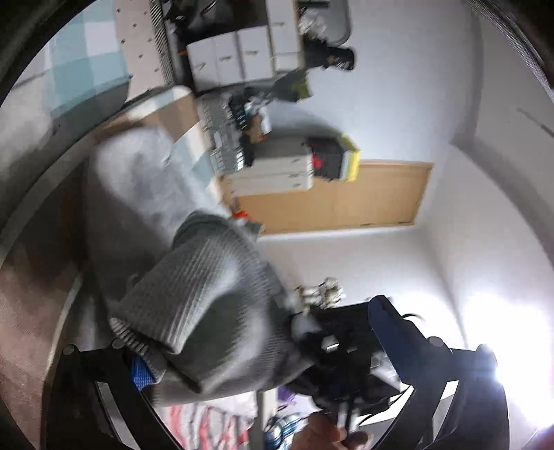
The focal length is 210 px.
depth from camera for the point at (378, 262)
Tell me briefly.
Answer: Somewhere near 2.11 m.
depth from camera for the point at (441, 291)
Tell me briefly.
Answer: Somewhere near 1.75 m.
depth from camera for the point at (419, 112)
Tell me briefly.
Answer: Somewhere near 1.30 m.
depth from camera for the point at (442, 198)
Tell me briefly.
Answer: Somewhere near 1.82 m.
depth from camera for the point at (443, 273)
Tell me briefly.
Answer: Somewhere near 1.88 m.
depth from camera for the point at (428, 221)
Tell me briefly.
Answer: Somewhere near 2.16 m.
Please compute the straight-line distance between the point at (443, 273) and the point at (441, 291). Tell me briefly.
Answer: That's roughly 0.26 m.
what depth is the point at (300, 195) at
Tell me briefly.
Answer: Somewhere near 2.07 m.
